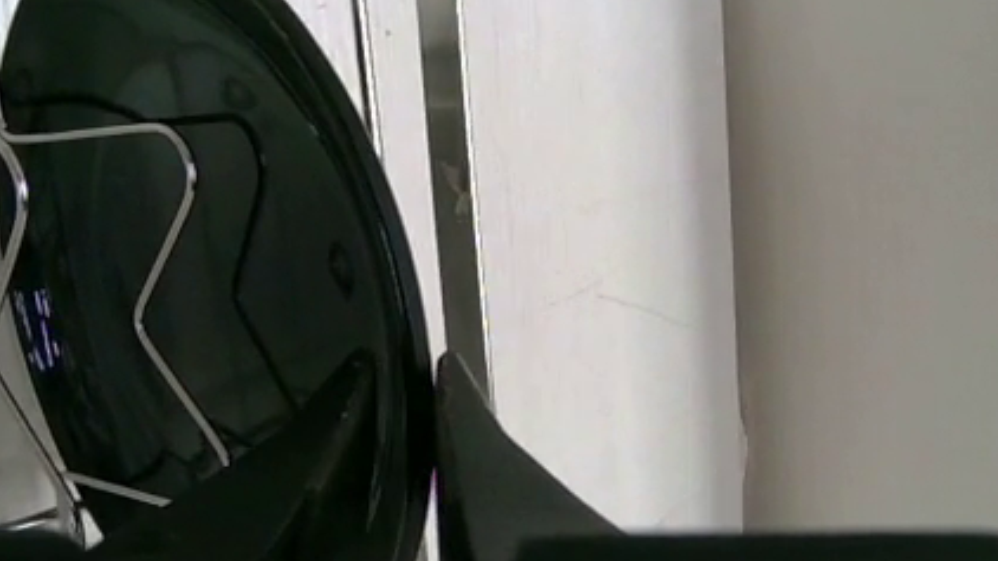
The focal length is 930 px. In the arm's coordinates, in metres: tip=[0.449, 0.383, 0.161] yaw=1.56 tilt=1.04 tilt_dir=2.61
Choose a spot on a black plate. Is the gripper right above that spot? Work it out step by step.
Black plate: at (145, 22)
Spot straight below the gripper: (301, 355)
Offset right in the image ≈ -0.023 m
Offset up in the image ≈ 0.061 m
Image right, in the arm's axes = (cos(yaw), sin(yaw)) = (cos(1.56), sin(1.56)) = (0.011, 1.000)
Image up, in the arm's axes = (-sin(yaw), cos(yaw)) = (-1.000, 0.011)
Move = offset right · image right + offset up · image up = -0.023 · (0.011, 1.000) + 0.061 · (-1.000, 0.011) = (-0.061, -0.022) m
Target = tip + move = (0.449, 0.383) + (-0.061, -0.022) = (0.388, 0.361) m
Distance to move = √((-0.061)² + (-0.022)²) = 0.065 m
Lined up (within 0.02 m)? 0.065 ≥ 0.02, so no
